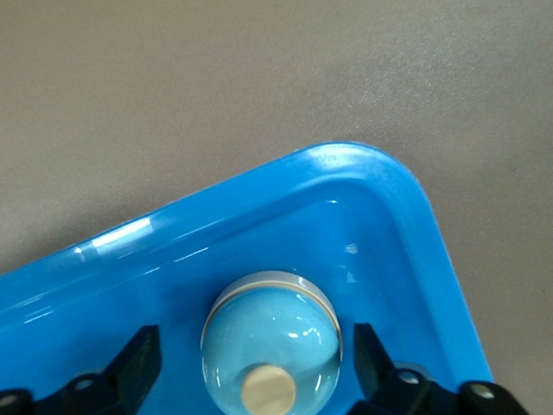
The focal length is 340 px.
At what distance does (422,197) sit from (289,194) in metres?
0.048

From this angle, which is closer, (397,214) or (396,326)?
(397,214)

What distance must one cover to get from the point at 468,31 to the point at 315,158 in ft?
0.325

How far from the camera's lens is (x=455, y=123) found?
152 mm

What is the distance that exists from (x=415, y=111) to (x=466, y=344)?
100mm

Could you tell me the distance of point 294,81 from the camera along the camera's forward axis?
15.1 centimetres

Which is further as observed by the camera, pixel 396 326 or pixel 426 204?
pixel 396 326

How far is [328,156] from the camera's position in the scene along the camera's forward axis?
0.118m

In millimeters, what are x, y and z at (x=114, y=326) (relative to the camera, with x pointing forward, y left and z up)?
(160, 79, -57)

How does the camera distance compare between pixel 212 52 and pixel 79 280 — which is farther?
pixel 212 52

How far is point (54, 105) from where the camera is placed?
15.4 cm

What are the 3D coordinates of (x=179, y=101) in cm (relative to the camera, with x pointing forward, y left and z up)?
(15.3, 4.6, 4.9)

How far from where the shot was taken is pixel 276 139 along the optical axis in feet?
0.506

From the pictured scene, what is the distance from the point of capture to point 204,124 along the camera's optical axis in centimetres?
15.4

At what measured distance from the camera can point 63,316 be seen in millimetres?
159

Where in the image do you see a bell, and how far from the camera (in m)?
(270, 345), 0.123 m

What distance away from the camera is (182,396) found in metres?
0.165

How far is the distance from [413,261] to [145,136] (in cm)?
12.8
